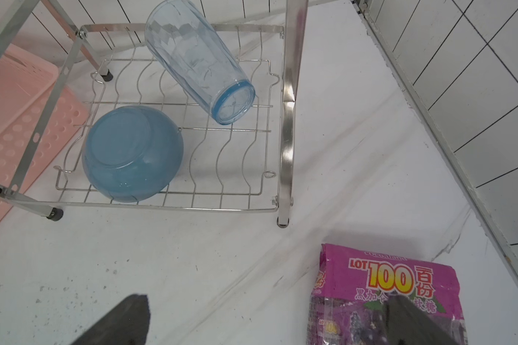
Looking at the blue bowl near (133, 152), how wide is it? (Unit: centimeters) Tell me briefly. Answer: The physical width of the blue bowl near (133, 152) comes out to 10.3 cm.
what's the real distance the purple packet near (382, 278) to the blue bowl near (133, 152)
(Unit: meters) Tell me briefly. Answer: From the purple packet near (382, 278) to the blue bowl near (133, 152) it is 0.283 m.
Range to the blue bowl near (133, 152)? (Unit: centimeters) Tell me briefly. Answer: The camera is separated from the blue bowl near (133, 152) by 26.5 cm.
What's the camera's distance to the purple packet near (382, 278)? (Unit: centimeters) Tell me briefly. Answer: The purple packet near (382, 278) sits 24.5 cm from the camera.
